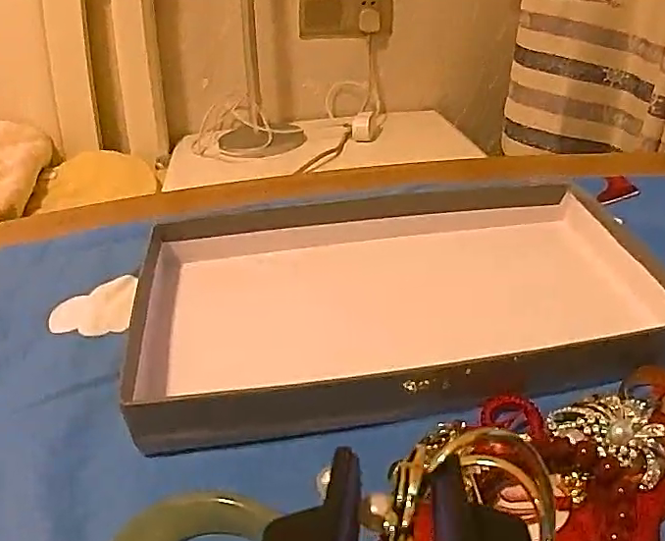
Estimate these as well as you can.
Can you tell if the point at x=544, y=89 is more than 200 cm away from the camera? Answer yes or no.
no
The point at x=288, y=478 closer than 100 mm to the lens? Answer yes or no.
no
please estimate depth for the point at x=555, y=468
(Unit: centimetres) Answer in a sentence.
The distance from the camera to the point at x=555, y=468 is 23.3 cm.
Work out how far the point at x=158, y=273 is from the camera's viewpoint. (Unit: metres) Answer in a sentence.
From the viewpoint of this photo, the point at x=158, y=273 is 0.365 m away.
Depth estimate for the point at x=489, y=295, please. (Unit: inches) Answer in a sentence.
The estimated depth of the point at x=489, y=295 from the camera is 13.7 in.
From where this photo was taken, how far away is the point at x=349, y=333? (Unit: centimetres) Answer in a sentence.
The estimated depth of the point at x=349, y=333 from the camera is 32.5 cm.
